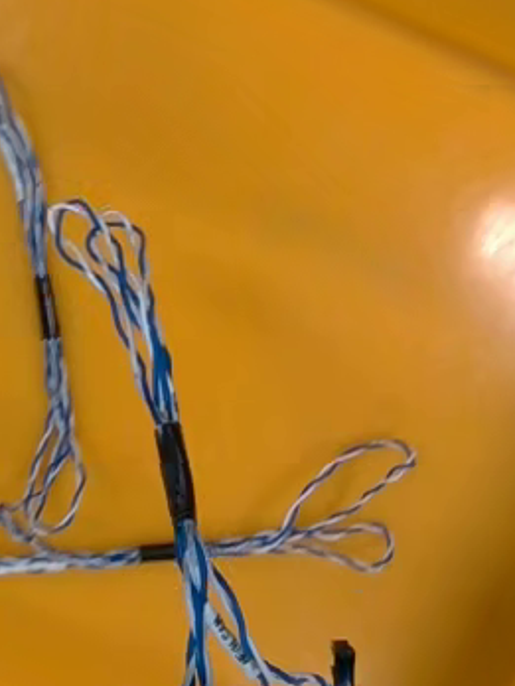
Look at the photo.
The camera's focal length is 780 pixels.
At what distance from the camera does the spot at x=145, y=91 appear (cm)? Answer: 22.5 cm
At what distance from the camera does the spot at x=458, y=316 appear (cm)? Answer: 25.1 cm
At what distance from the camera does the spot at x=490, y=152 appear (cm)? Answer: 24.0 cm
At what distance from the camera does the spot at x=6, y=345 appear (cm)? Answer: 23.6 cm
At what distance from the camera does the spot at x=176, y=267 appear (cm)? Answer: 23.7 cm
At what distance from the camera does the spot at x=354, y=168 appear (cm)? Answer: 23.7 cm
